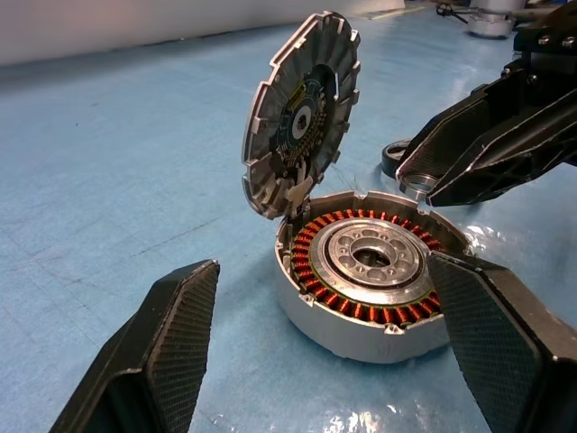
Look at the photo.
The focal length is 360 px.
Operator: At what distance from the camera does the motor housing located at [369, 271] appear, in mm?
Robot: 155 millimetres.
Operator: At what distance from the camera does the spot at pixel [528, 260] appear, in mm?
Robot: 206 millimetres.
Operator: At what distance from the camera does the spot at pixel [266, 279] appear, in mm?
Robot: 187 millimetres.
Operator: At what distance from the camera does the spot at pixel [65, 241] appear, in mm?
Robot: 201 millimetres.
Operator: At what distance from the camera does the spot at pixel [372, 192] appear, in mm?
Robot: 197 millimetres.
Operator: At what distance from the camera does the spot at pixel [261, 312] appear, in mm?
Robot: 169 millimetres.
